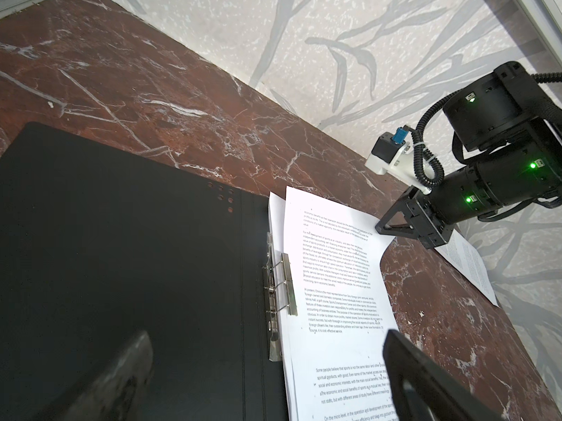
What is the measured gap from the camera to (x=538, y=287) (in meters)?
0.667

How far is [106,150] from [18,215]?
101 millimetres

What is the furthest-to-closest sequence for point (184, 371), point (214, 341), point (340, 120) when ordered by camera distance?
point (340, 120) → point (214, 341) → point (184, 371)

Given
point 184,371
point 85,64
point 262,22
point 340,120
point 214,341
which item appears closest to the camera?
point 184,371

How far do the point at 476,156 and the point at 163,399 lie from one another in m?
0.395

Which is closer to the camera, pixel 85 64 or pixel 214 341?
pixel 214 341

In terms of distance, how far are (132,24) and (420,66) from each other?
0.594 m

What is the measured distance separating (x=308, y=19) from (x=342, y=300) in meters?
0.496

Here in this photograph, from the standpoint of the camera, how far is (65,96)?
260 millimetres

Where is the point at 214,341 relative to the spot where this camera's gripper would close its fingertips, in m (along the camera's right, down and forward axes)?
(-0.056, 0.065, 0.125)

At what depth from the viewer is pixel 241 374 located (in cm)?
21.8

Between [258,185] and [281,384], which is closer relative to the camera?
[281,384]

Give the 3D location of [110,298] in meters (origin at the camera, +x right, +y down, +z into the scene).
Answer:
(-0.144, 0.069, 0.190)

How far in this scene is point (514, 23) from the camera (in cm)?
49.5

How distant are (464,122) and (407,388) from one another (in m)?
0.296

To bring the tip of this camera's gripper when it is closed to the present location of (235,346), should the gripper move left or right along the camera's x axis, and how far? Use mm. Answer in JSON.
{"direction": "left", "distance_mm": 38}

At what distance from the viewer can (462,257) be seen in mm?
699

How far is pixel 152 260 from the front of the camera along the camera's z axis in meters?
0.224

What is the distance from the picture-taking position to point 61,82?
0.267m

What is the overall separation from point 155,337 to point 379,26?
24.36 inches

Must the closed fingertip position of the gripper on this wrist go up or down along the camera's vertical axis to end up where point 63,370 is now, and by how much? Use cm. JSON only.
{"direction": "down", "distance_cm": 5.3}

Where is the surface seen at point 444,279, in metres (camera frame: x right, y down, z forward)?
(0.370, 0.147, 0.563)

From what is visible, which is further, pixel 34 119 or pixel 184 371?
pixel 34 119

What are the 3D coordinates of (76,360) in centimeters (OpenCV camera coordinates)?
(-14.7, 10.0, 16.0)

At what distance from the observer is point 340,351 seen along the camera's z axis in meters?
0.292

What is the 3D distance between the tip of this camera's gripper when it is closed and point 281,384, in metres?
0.178

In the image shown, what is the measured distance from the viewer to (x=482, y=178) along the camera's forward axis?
27.6 cm
